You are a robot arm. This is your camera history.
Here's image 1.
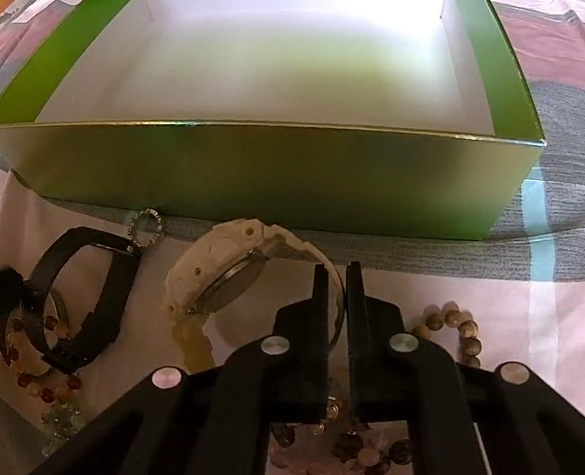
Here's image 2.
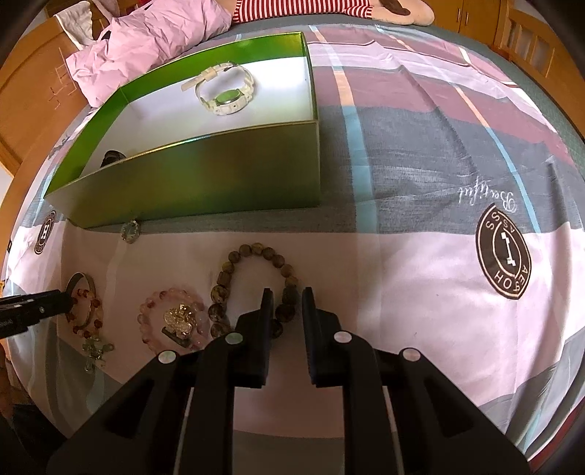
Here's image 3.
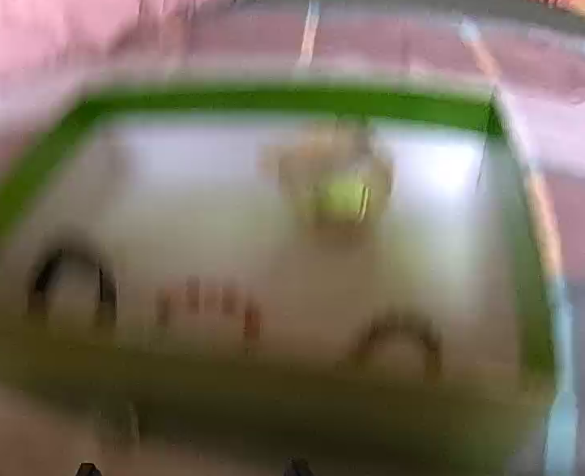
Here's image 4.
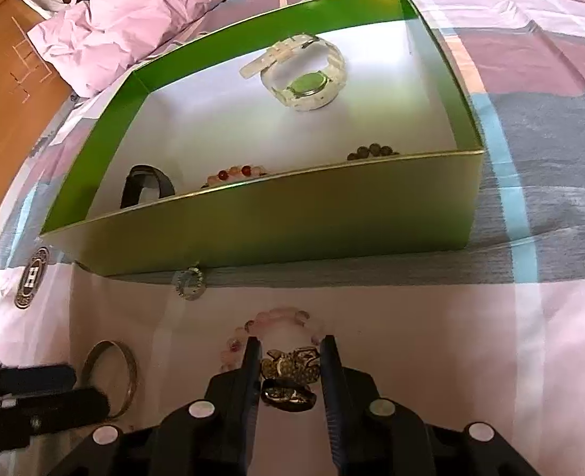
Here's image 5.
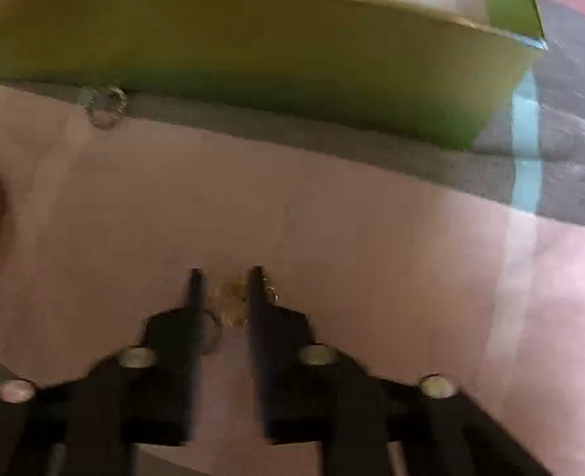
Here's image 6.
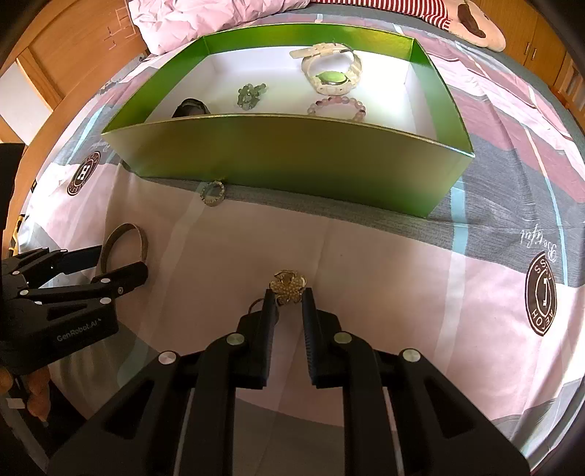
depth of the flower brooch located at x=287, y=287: 134 mm.
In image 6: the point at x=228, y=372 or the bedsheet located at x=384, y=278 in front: The point at x=228, y=372.
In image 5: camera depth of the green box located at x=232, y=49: 126 mm.
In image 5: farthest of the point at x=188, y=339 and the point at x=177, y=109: The point at x=177, y=109.
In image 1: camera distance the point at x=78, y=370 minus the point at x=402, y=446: 31 mm.
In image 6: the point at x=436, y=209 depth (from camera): 148 mm.
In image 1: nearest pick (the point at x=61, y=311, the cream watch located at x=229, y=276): The cream watch located at x=229, y=276.
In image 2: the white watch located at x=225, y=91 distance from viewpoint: 211 mm.
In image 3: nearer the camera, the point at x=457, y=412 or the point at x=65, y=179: The point at x=457, y=412.
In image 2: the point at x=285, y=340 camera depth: 122 mm.
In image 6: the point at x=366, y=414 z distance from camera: 43 mm.
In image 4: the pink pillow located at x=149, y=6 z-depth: 482 mm.
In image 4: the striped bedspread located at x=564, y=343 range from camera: 112 mm.
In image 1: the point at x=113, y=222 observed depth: 187 mm.
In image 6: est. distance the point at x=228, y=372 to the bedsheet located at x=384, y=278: 111 mm.
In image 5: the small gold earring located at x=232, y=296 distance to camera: 147 mm.
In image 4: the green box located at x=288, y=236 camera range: 160 mm.
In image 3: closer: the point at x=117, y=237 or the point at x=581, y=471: The point at x=581, y=471.
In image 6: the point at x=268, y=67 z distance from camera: 239 mm.
